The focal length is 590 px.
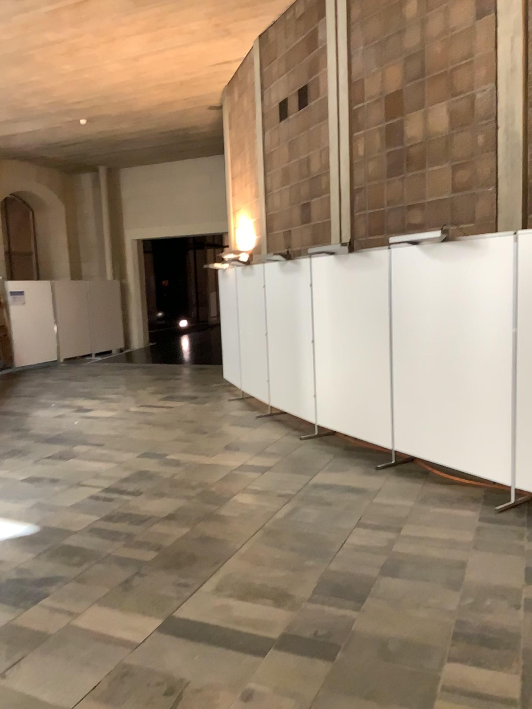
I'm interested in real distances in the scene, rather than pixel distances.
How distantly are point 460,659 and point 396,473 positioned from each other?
245cm

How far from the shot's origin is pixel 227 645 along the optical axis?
109 inches

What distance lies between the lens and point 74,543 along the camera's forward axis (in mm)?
3873

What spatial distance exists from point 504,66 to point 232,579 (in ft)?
13.0

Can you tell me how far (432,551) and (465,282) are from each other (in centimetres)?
201

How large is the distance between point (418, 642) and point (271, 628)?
0.69 meters

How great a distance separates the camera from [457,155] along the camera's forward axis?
4816 mm

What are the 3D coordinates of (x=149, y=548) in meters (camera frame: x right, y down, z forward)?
(-0.73, 1.29, 3.76)

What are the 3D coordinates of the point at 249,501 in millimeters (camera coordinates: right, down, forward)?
(-117, 1173, 4477)

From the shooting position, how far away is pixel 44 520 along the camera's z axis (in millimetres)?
4246

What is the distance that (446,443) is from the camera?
4820 millimetres

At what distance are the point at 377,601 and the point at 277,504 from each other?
1.43 m

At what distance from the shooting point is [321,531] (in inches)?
154

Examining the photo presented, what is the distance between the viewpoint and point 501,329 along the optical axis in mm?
4199

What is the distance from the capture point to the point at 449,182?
4895 millimetres

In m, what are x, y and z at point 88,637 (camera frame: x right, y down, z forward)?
(-0.85, 1.41, 2.86)

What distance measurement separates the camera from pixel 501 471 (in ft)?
14.2
